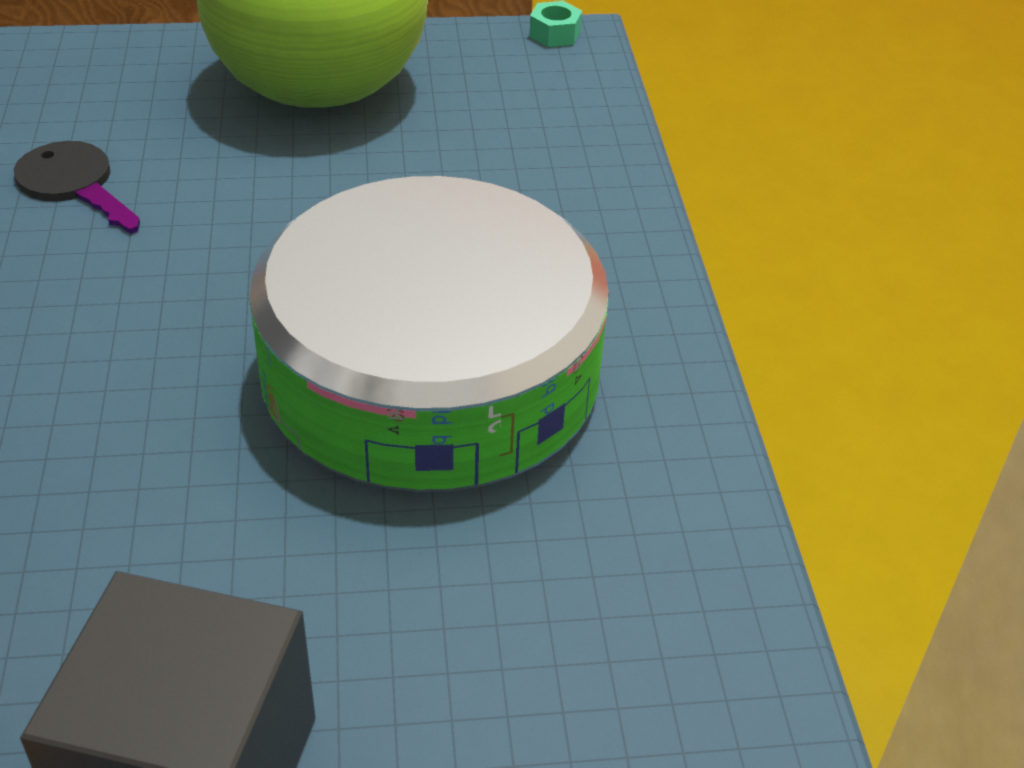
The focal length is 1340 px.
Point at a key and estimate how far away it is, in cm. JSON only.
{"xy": [72, 179], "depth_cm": 39.3}
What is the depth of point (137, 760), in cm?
22.0
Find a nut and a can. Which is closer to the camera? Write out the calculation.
Nut: pixel (555, 24), depth ≈ 45.8 cm
Can: pixel (429, 332), depth ≈ 30.1 cm
Comparison: 30.1 < 45.8
Answer: can
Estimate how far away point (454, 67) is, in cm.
45.2
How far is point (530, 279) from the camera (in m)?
0.316
